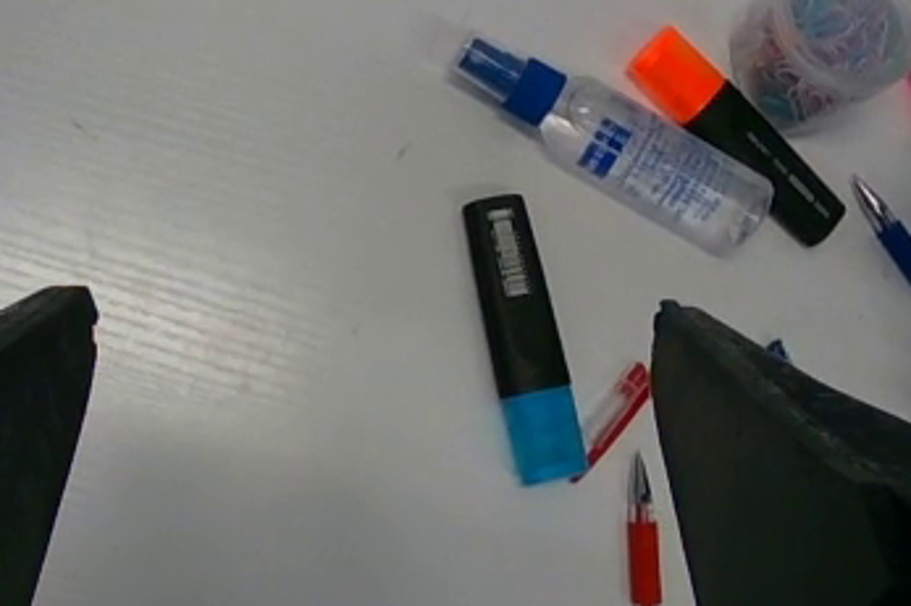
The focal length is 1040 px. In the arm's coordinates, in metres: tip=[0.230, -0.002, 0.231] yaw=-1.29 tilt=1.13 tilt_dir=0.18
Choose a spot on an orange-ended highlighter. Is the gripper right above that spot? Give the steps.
Orange-ended highlighter: pixel (678, 77)
Spot straight below the gripper: (252, 395)
Offset right in the image ≈ 0.158 m
Offset up in the image ≈ 0.125 m
Image right, in the arm's axes = (cos(yaw), sin(yaw)) = (cos(-1.29), sin(-1.29)) = (0.277, -0.961)
Image up, in the arm's axes = (-sin(yaw), cos(yaw)) = (0.961, 0.277)
Move = offset right × image right + offset up × image up = 0.158 × (0.277, -0.961) + 0.125 × (0.961, 0.277) = (0.164, -0.117) m
Target = tip + move = (0.230, -0.002) + (0.164, -0.117) = (0.394, -0.119) m
Length of the move = √(0.164² + (-0.117)²) = 0.201 m
Lined up (within 0.02 m)? 0.201 ≥ 0.02, so no
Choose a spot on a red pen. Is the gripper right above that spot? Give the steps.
Red pen: pixel (644, 528)
Spot straight below the gripper: (252, 395)
Offset right in the image ≈ 0.144 m
Offset up in the image ≈ -0.046 m
Image right, in the arm's axes = (cos(yaw), sin(yaw)) = (cos(-1.29), sin(-1.29)) = (0.277, -0.961)
Image up, in the arm's axes = (-sin(yaw), cos(yaw)) = (0.961, 0.277)
Move = offset right × image right + offset up × image up = 0.144 × (0.277, -0.961) + (-0.046) × (0.961, 0.277) = (-0.004, -0.151) m
Target = tip + move = (0.230, -0.002) + (-0.004, -0.151) = (0.226, -0.153) m
Length of the move = √((-0.004)² + (-0.151)²) = 0.151 m
Lined up (within 0.02 m)? 0.151 ≥ 0.02, so no
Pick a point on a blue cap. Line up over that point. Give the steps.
Blue cap: pixel (544, 428)
Spot straight below the gripper: (252, 395)
Offset right in the image ≈ 0.102 m
Offset up in the image ≈ -0.011 m
Image right, in the arm's axes = (cos(yaw), sin(yaw)) = (cos(-1.29), sin(-1.29)) = (0.277, -0.961)
Image up, in the arm's axes = (-sin(yaw), cos(yaw)) = (0.961, 0.277)
Move = offset right × image right + offset up × image up = 0.102 × (0.277, -0.961) + (-0.011) × (0.961, 0.277) = (0.018, -0.101) m
Target = tip + move = (0.230, -0.002) + (0.018, -0.101) = (0.248, -0.103) m
Length of the move = √(0.018² + (-0.101)²) = 0.103 m
Lined up already (within 0.02 m)? 0.103 ≥ 0.02, so no
